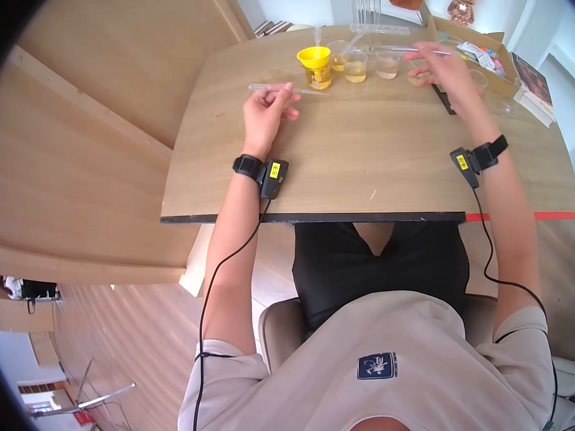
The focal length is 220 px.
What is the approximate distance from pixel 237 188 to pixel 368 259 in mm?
371

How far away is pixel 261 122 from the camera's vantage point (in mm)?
356

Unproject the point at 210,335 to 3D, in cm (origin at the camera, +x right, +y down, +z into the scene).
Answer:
(-11.3, 17.0, 27.1)

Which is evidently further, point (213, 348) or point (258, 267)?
point (258, 267)

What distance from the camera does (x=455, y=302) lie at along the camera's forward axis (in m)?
0.417

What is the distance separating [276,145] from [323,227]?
0.264 meters

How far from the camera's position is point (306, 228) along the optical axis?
0.614 m

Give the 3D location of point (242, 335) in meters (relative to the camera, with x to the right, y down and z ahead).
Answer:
(-0.070, 0.178, 0.295)

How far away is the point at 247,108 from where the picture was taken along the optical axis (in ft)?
1.172

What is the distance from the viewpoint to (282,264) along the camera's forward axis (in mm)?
1162

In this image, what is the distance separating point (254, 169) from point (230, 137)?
0.156 m

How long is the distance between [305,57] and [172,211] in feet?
1.444

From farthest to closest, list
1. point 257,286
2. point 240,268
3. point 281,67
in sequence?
point 257,286, point 281,67, point 240,268

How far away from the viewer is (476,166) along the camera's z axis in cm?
25.4

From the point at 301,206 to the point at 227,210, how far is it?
12.8 centimetres

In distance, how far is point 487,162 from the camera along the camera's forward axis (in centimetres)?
21.9

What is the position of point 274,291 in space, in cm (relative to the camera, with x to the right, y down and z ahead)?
(-7.1, 40.1, 112.2)

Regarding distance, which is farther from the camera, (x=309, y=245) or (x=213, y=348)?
(x=309, y=245)

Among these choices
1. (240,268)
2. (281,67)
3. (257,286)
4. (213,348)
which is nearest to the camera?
(213,348)

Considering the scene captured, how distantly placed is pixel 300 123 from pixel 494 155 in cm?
36.5

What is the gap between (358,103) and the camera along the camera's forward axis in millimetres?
412

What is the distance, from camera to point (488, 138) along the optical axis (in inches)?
8.14
